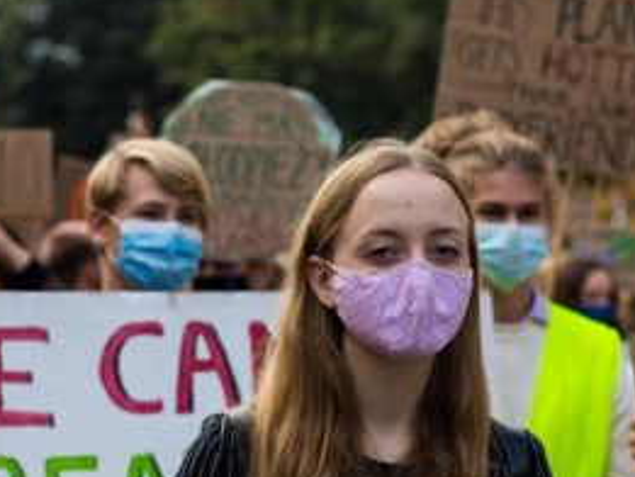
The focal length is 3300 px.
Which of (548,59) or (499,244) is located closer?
(499,244)

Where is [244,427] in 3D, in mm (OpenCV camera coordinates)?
(-89, 230, 4021)

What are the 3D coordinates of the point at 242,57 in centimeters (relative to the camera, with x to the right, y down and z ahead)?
(-178, -427, 7772)

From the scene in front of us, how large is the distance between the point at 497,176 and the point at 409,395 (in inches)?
99.8

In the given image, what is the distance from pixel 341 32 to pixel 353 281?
242 feet

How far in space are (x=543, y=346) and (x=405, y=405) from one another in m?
2.57

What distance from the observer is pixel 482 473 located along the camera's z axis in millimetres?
4008

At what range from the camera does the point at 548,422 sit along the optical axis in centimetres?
651

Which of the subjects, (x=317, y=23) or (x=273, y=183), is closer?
(x=273, y=183)

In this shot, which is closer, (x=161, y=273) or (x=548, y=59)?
(x=161, y=273)

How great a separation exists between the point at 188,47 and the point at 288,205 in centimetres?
6860

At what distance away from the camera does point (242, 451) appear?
4012 millimetres

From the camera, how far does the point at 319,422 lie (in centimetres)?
395

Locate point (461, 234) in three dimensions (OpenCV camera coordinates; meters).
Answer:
(0.17, 0.00, 4.02)

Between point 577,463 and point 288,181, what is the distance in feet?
14.5

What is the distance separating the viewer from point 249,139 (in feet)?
35.8

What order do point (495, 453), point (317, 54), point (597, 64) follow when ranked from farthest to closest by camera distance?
point (317, 54) > point (597, 64) > point (495, 453)

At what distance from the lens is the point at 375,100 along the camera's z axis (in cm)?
7687

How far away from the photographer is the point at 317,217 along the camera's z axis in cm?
407

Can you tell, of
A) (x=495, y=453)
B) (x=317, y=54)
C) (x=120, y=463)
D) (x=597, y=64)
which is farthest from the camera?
(x=317, y=54)

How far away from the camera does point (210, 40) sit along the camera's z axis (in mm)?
79215

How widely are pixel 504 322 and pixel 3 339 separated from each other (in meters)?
1.16

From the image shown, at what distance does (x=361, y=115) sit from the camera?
76924mm
